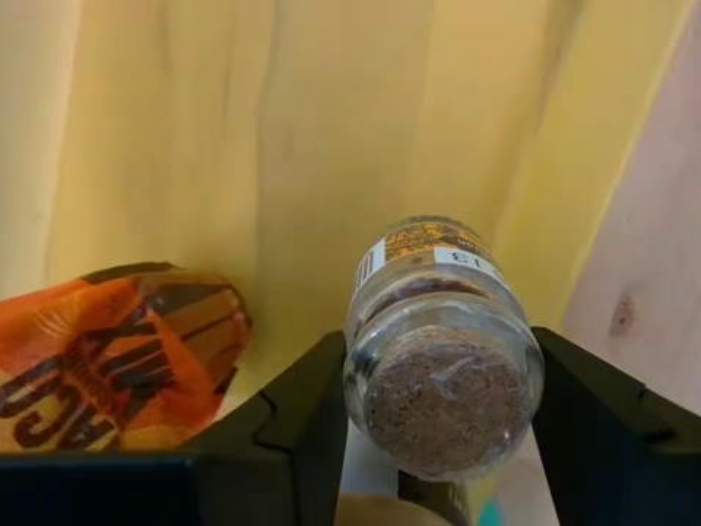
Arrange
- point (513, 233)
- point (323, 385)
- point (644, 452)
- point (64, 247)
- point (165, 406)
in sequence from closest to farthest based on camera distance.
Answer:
point (644, 452) < point (323, 385) < point (165, 406) < point (513, 233) < point (64, 247)

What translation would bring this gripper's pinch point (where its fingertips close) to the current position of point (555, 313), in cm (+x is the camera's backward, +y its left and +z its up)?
(-6.9, -6.0, 0.1)

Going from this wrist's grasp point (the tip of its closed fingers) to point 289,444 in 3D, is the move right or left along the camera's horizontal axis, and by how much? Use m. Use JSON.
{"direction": "left", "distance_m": 0.027}

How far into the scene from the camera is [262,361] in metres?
0.197

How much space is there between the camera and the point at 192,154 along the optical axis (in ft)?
0.598

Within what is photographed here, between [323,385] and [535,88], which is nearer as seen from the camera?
[323,385]

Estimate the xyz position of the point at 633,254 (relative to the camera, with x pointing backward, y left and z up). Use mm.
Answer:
(-169, -106, 3)

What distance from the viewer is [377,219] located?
17.9cm

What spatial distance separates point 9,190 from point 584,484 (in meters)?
0.218

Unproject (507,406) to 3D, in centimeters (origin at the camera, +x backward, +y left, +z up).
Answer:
(-7.9, -2.7, -2.5)

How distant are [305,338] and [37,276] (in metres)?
0.112

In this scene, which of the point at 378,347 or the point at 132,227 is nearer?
the point at 378,347

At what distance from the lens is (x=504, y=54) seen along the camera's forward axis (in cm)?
16.0

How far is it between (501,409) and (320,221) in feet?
0.381

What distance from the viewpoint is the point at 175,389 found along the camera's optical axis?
152 millimetres

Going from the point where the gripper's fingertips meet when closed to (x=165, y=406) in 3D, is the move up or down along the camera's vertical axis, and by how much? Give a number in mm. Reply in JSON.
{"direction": "down", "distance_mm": 23}

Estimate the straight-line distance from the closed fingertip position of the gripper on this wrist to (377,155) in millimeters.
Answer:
89

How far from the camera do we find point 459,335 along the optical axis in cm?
7.8

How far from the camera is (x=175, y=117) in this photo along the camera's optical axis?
180 mm

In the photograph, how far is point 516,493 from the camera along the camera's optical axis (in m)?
0.196

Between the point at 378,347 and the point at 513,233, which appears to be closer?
the point at 378,347

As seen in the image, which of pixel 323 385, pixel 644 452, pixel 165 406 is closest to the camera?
pixel 644 452

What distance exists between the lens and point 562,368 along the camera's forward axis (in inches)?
3.18

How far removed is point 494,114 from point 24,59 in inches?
6.74

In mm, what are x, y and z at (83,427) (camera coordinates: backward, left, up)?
(-124, 67, -41)

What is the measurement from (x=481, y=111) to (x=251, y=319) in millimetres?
118

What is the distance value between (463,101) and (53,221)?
0.165 meters
